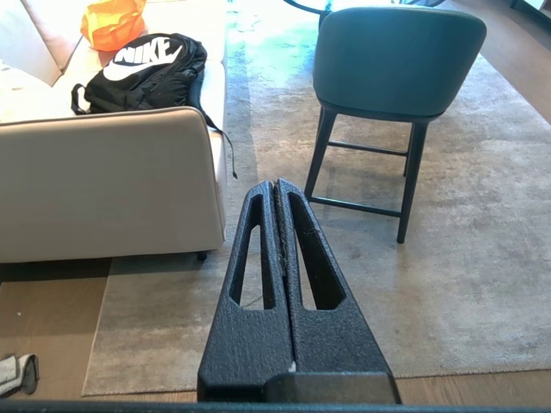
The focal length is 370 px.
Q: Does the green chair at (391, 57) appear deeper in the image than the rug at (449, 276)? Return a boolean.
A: False
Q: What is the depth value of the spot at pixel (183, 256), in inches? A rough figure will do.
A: I'd estimate 52 in.
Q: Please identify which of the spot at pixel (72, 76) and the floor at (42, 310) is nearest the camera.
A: The floor at (42, 310) is in front.
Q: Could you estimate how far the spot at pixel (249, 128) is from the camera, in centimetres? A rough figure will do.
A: Its depth is about 182 cm.
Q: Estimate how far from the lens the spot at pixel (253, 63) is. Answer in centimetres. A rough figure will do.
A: 224 cm, roughly.
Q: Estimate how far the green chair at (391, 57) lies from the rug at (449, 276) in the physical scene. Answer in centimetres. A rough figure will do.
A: Around 78 cm.
